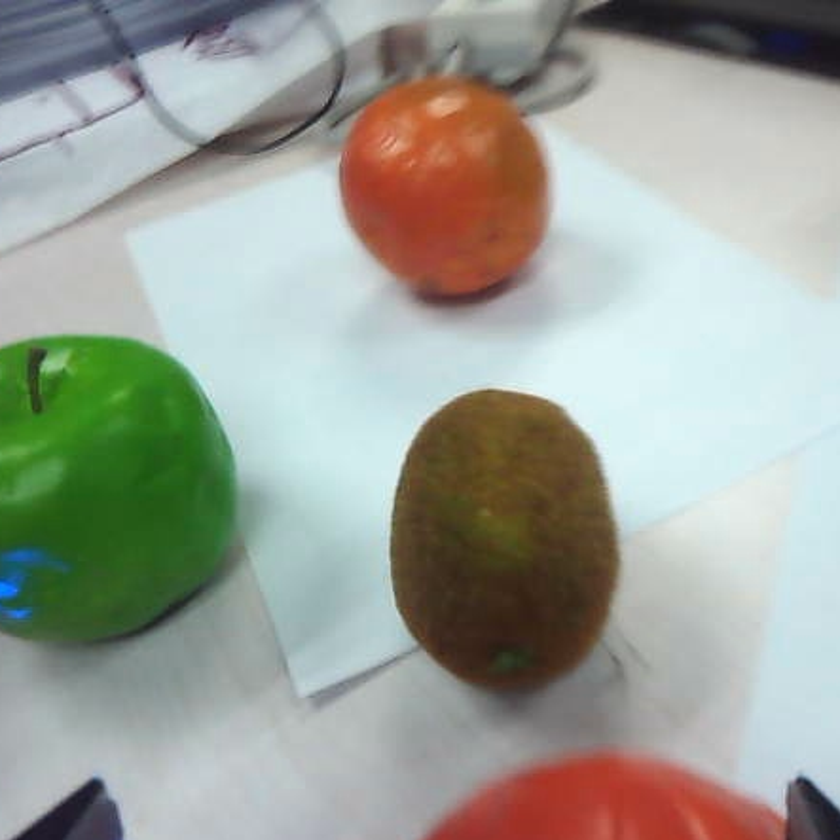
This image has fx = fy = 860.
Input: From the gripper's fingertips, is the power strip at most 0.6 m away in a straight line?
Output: Yes.
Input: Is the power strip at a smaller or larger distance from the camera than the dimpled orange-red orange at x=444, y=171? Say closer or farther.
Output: Farther.
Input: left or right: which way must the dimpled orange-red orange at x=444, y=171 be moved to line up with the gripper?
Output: Right.
